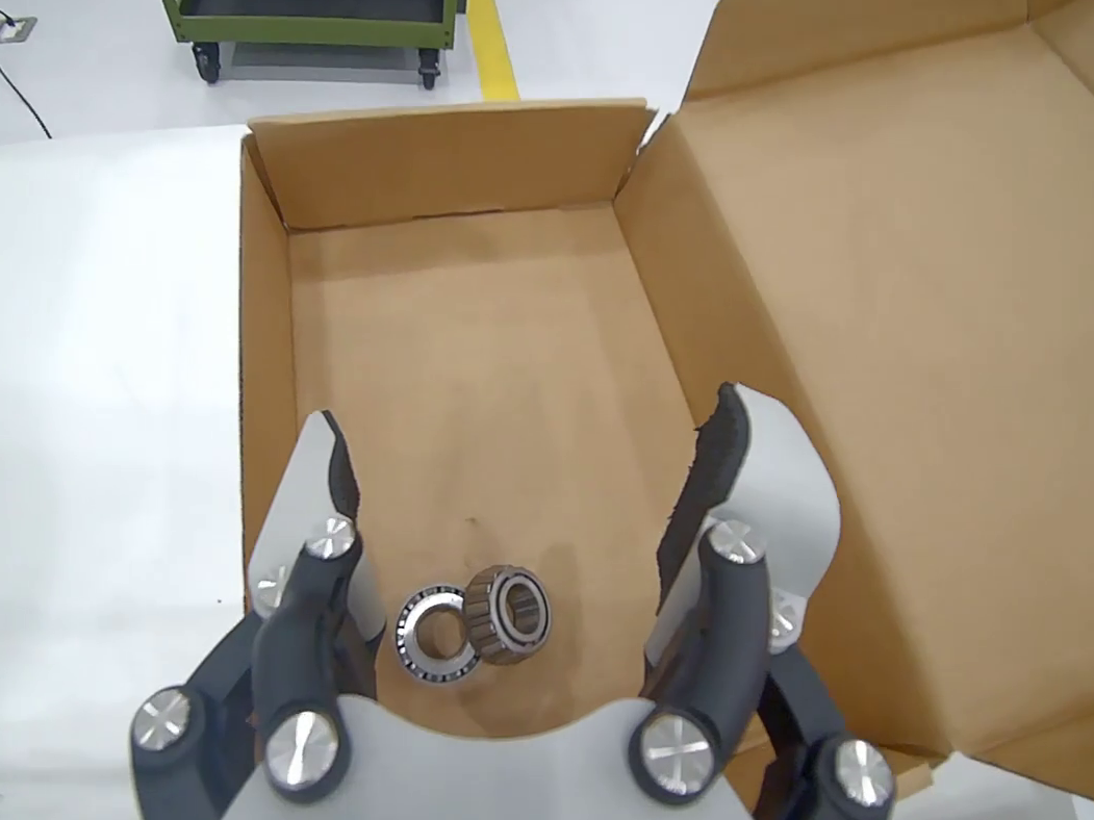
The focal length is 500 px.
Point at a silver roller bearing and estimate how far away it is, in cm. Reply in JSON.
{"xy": [508, 612], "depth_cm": 19.0}
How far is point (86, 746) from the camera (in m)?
0.183
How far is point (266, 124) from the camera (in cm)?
22.6
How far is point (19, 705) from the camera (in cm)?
18.6
